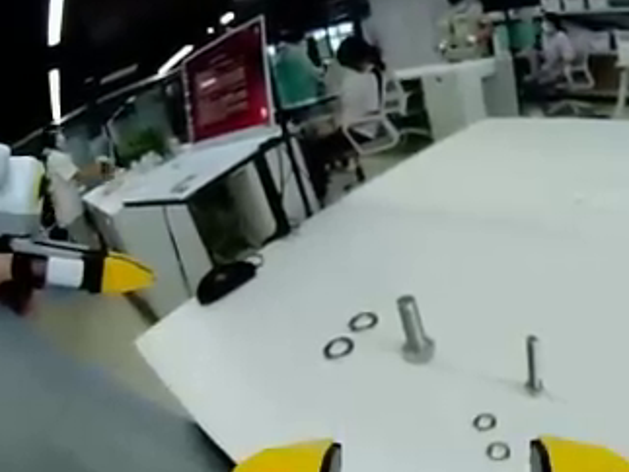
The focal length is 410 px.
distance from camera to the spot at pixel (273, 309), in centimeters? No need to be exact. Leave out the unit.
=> 56
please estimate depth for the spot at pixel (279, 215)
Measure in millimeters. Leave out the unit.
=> 1033
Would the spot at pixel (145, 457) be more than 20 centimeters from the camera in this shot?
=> yep
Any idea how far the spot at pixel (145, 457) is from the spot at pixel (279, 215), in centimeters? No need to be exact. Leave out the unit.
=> 72
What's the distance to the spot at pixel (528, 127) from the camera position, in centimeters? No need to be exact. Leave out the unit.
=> 100
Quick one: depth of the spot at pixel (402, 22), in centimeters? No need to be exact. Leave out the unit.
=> 530
